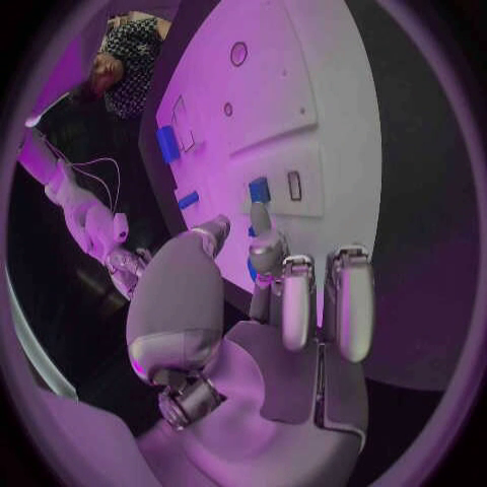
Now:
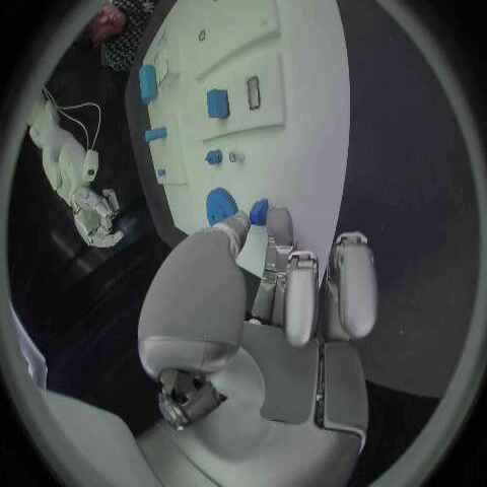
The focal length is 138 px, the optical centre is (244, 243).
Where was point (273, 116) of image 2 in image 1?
[314, 209]
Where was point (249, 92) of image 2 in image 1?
[289, 184]
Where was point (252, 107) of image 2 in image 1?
[293, 198]
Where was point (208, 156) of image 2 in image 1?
[251, 233]
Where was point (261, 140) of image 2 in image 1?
[301, 224]
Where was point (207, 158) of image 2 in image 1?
[250, 235]
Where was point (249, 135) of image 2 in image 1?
[289, 218]
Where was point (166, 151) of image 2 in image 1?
[200, 213]
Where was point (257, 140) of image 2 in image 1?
[297, 224]
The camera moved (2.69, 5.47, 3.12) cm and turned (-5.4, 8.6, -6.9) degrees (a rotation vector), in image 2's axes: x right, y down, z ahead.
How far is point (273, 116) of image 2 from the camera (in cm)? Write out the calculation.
Match in image 1: (314, 209)
Lens distortion: too large to triangulate
Estimated depth: about 9.4 cm
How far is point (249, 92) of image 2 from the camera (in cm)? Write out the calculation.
Match in image 1: (289, 184)
Lens distortion: too large to triangulate
Estimated depth: about 9.5 cm
